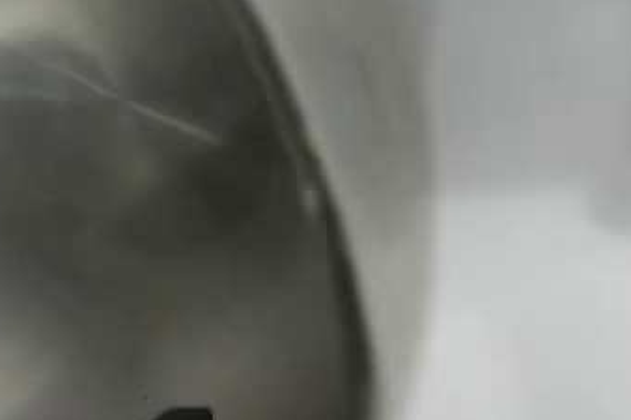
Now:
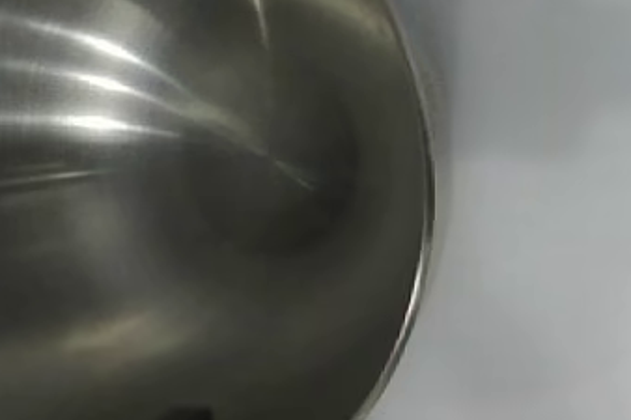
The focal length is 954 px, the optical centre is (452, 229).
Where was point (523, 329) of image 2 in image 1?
[569, 369]
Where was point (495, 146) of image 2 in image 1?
[511, 79]
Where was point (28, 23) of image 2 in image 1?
out of view
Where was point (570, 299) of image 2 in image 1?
out of view
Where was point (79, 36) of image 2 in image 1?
out of view
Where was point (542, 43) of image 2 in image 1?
out of view
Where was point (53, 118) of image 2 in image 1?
out of view
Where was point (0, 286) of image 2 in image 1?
out of view
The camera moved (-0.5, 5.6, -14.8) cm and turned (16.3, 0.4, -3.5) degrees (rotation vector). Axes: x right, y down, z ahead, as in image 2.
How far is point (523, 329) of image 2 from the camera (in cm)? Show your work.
In image 1: (569, 369)
Lens distortion: small
With the camera's turn undone = (569, 369) rotated by (-16.3, -0.4, 3.5) degrees = (554, 674)
Disparity in y = 674 - 329 = 345 px
Pixels from centre = 674 - 229 = 445 px
Depth = (focal length * move down - pixels from centre * move ahead) / disparity = (954 * 5.6 - 445 * (-14.8)) / 345 = (5342.4 - (-6586)) / 345 = 11928.4 / 345 = 34.6 cm
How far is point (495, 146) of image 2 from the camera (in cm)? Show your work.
In image 1: (511, 79)
Lens distortion: small
With the camera's turn undone = (511, 79) rotated by (-16.3, -0.4, 3.5) degrees = (505, 356)
Disparity in y = 356 - 146 = 210 px
Pixels from centre = 356 - 229 = 127 px
Depth = (focal length * move down - pixels from centre * move ahead) / disparity = (954 * 5.6 - 127 * (-14.8)) / 210 = (5342.4 - (-1879.6)) / 210 = 7222 / 210 = 34.4 cm
